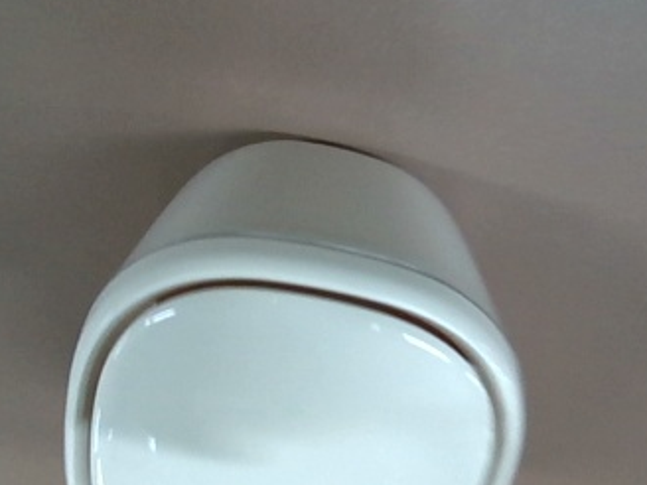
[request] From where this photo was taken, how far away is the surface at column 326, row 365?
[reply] 201 millimetres or so.
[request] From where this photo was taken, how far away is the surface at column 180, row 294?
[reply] 196 millimetres or so.
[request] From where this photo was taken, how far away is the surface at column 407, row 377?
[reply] 201 millimetres or so.
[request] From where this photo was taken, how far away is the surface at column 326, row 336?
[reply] 197 millimetres or so.
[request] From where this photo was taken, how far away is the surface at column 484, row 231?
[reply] 332 millimetres or so.
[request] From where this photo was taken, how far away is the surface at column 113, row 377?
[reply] 205 millimetres or so.
